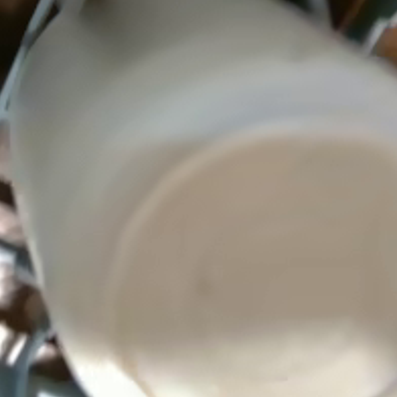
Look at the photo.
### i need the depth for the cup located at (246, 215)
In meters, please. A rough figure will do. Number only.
0.09

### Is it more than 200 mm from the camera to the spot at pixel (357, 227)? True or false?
false

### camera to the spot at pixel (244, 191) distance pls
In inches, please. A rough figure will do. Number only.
3

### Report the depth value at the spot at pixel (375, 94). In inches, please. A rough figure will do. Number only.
4

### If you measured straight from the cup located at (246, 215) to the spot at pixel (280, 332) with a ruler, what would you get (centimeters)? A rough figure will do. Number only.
2

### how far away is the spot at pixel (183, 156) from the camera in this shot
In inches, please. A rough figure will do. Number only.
3

